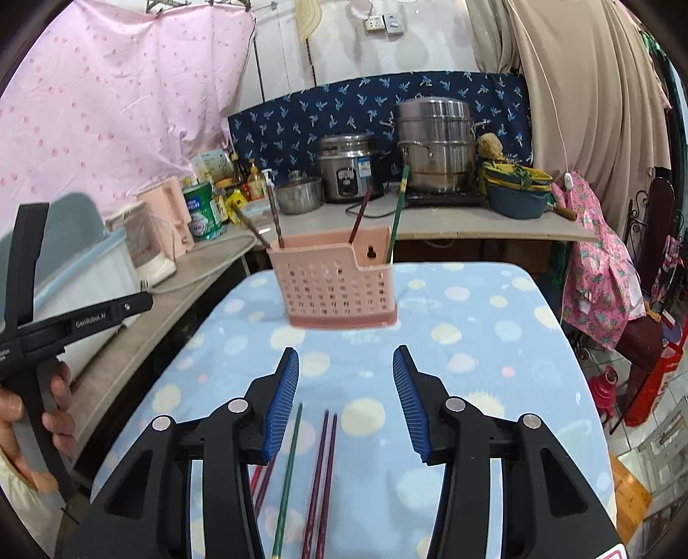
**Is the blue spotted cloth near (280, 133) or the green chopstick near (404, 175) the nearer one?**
green chopstick

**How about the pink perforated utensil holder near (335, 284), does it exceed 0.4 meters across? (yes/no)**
no

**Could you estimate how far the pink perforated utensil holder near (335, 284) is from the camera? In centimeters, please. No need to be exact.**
39

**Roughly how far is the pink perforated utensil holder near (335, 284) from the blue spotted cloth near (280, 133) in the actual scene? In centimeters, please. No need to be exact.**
106

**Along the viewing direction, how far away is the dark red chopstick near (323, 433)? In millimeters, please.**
276

